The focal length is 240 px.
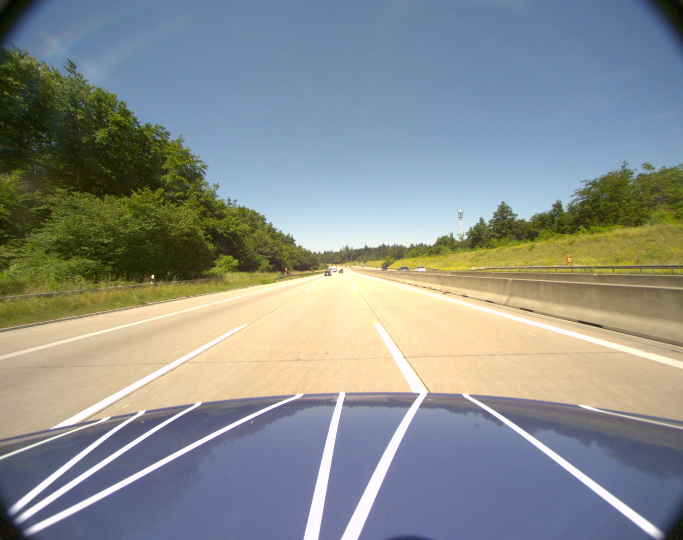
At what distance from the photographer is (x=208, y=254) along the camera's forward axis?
25335 mm

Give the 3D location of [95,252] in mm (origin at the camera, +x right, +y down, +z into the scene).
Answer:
(-14636, -1208, 14199)

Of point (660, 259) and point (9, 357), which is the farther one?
point (660, 259)

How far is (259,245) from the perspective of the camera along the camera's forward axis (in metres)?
47.9

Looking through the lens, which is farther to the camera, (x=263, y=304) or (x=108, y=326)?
(x=263, y=304)

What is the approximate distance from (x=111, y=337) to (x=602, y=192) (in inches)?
3100

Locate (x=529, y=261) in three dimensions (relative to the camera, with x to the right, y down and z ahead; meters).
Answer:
(30.91, -1.82, 39.68)

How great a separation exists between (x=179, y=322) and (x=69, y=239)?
1141cm

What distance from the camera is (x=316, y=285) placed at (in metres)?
25.6

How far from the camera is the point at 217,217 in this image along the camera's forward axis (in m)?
40.8

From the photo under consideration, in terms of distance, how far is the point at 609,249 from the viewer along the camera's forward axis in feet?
97.0

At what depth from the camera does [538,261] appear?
1478 inches

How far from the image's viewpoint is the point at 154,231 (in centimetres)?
1768

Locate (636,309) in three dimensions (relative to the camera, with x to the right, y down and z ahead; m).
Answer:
(6.13, 0.77, 5.01)

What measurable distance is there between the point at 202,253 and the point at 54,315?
15.8 metres

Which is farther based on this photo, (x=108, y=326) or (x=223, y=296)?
(x=223, y=296)

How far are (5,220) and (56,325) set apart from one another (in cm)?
1433

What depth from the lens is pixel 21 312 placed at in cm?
831

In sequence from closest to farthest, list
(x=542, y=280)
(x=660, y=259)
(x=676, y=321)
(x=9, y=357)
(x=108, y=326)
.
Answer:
(x=676, y=321) < (x=9, y=357) < (x=108, y=326) < (x=542, y=280) < (x=660, y=259)

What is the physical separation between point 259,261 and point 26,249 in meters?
32.0

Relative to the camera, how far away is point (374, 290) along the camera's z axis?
1801cm

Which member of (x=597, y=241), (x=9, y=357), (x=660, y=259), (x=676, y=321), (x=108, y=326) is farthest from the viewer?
(x=597, y=241)

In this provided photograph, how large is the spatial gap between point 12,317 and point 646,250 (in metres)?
47.1
